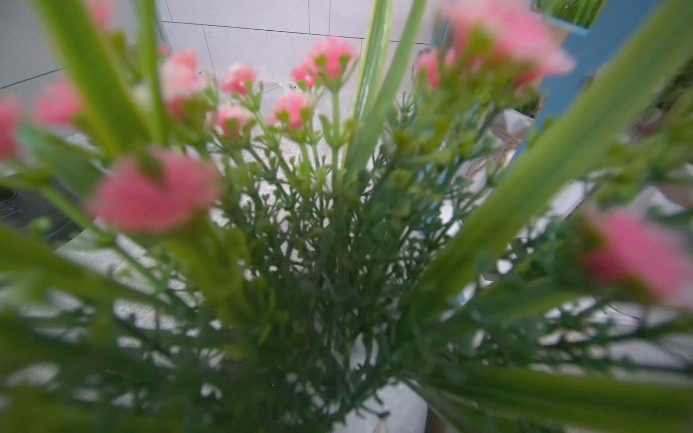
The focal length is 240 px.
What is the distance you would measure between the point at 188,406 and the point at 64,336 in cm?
3.5

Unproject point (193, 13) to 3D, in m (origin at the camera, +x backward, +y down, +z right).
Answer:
(-0.444, -0.360, -0.268)

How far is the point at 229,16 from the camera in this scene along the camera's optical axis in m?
0.44

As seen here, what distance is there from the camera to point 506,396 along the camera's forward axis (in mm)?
61

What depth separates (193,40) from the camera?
18.59 inches

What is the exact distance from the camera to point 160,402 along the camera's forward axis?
68mm

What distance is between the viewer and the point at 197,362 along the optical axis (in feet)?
0.25

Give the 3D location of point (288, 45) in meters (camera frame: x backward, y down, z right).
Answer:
(-0.447, -0.307, -0.094)

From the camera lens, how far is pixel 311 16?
0.42m

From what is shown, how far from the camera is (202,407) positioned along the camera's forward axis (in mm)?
76

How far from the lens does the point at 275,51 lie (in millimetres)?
457

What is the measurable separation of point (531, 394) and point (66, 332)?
0.11m

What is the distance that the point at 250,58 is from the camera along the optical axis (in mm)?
471

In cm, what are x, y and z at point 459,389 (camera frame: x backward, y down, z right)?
(-7.3, 4.7, 3.6)

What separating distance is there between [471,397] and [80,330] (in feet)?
0.34

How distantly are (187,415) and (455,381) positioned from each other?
7.9 centimetres
